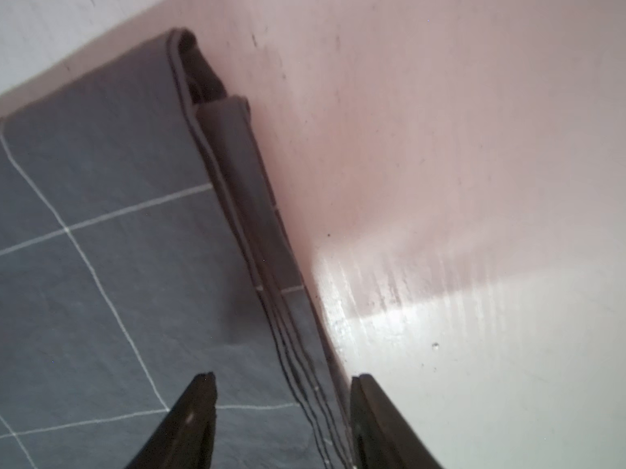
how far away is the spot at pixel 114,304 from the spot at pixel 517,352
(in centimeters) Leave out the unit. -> 16.6
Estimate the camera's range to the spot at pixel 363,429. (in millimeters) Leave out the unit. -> 85
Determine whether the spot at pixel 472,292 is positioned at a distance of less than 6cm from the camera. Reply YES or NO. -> NO
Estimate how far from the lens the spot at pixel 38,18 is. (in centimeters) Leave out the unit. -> 8.9
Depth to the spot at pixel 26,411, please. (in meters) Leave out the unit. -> 0.130
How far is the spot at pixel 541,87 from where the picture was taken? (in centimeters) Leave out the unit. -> 9.1
